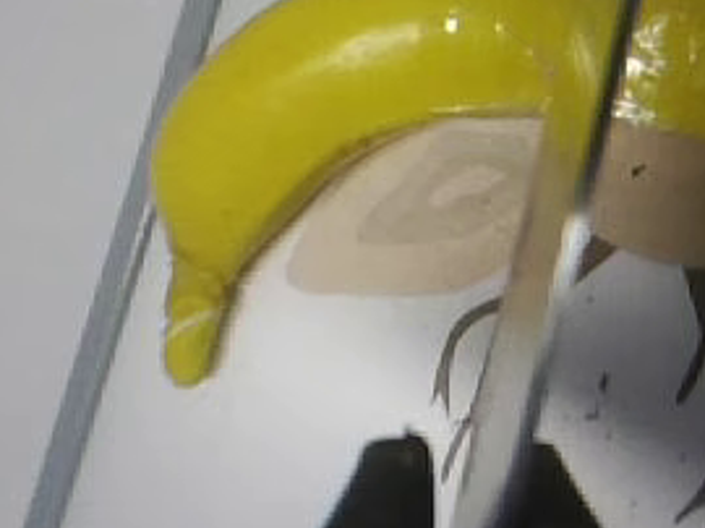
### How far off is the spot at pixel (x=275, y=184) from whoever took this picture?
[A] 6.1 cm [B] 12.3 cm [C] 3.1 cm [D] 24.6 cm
D

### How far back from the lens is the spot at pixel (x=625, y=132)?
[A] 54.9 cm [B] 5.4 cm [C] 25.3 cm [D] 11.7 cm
C

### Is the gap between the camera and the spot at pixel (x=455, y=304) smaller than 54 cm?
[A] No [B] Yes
B

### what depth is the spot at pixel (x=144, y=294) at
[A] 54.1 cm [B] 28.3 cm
B

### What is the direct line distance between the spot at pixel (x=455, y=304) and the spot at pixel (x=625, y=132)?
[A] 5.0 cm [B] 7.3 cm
A

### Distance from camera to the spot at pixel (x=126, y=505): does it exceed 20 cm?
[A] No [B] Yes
B

